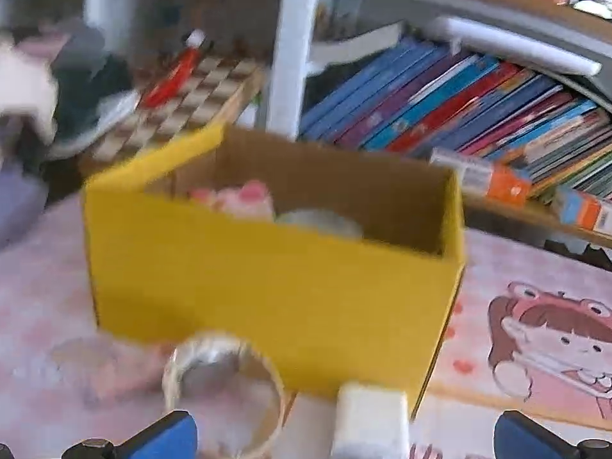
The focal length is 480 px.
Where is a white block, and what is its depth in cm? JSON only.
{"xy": [371, 429], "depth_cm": 26.5}
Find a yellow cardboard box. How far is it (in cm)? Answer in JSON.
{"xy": [339, 310], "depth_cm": 27.4}
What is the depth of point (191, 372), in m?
0.274
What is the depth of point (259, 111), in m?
0.696
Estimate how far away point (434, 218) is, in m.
0.445
